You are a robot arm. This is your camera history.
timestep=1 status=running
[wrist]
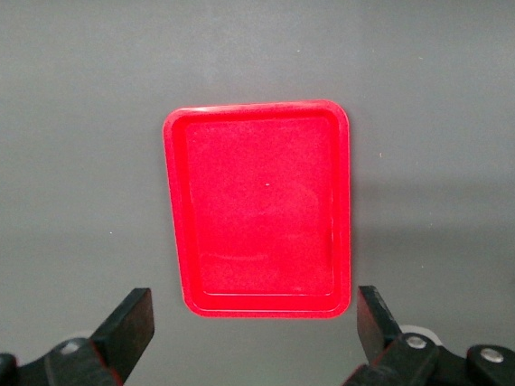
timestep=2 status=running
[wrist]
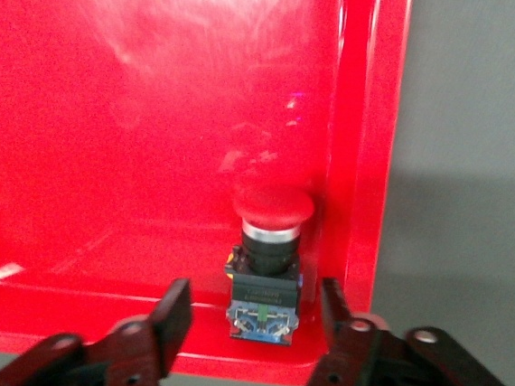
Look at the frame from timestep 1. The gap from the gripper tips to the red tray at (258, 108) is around 0.37 m.
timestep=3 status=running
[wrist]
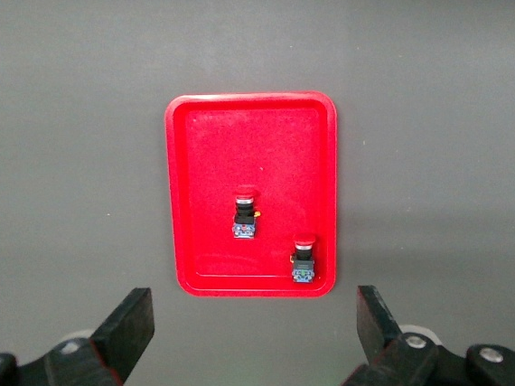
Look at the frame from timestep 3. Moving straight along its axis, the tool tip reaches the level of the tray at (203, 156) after 0.42 m.
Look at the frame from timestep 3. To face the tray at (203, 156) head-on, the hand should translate 0.11 m to the left and 0.06 m up.
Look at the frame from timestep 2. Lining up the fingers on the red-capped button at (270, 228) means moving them 0.01 m to the right and 0.04 m up.
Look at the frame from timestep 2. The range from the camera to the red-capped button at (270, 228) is 0.17 m.
